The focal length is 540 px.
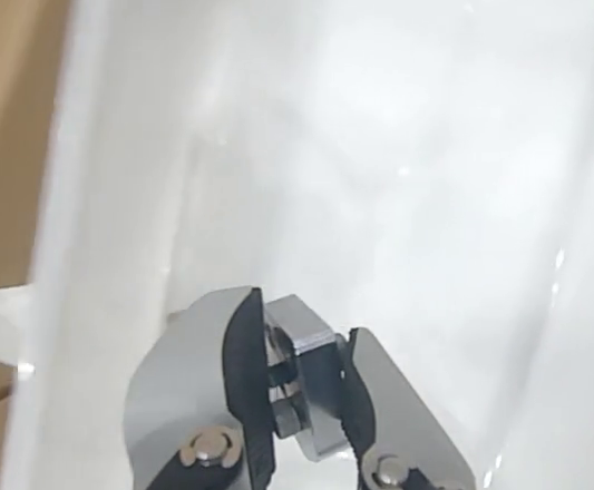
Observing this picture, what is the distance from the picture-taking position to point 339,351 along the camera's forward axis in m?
0.123

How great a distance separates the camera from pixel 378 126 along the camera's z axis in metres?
0.237

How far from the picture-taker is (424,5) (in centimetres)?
23.7

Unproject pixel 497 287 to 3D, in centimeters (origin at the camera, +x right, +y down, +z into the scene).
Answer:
(8.9, 1.9, 24.0)

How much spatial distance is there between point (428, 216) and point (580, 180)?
0.067m

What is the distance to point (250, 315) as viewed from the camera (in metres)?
0.122

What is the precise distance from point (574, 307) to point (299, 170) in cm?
13.6

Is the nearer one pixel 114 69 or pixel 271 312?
pixel 271 312

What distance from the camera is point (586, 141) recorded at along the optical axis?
240mm

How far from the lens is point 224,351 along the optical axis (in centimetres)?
10.7

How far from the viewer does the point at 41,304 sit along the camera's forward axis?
156 millimetres

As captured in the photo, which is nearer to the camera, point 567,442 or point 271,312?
point 271,312

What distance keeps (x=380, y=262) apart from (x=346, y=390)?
124mm

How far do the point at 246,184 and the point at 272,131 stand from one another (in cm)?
2.4

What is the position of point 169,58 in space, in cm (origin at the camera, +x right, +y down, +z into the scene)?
(-4.6, -6.6, 20.2)

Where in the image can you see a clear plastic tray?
(464, 80)

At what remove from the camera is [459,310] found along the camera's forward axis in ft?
0.787
